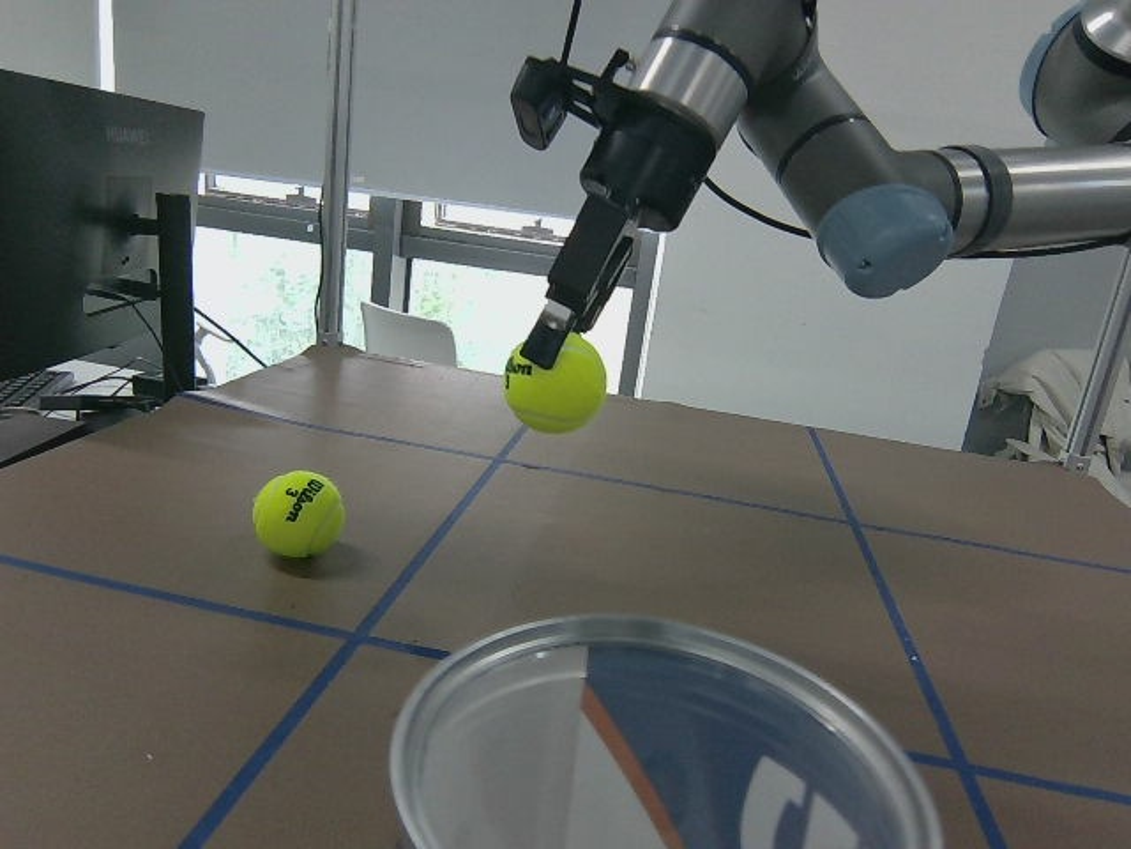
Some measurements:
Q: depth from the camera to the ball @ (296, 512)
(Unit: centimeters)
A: 62.4 centimetres
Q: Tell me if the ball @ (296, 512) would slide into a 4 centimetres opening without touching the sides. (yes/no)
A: no
